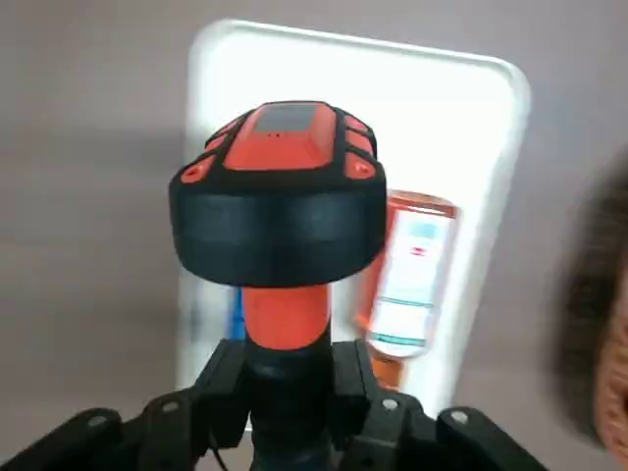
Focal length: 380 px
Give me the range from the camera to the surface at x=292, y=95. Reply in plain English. The estimated depth of the surface at x=292, y=95 from the camera is 31.0 cm.
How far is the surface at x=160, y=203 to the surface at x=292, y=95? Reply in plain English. A straight line from the surface at x=160, y=203 to the surface at x=292, y=95 would be 14.9 cm long.
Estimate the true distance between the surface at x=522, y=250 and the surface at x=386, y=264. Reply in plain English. From the surface at x=522, y=250 to the surface at x=386, y=264 it is 14.5 cm.
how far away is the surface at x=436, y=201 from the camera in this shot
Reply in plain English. The surface at x=436, y=201 has a depth from the camera of 29.9 cm.
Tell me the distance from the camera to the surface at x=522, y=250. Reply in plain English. Measured from the camera, the surface at x=522, y=250 is 34.0 cm away.
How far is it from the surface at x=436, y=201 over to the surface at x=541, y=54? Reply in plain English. The Euclidean distance from the surface at x=436, y=201 to the surface at x=541, y=54 measures 14.3 cm.
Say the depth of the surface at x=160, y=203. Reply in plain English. In camera coordinates, the surface at x=160, y=203 has a depth of 33.6 cm.
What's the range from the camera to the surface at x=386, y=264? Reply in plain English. The range from the camera to the surface at x=386, y=264 is 28.4 cm.
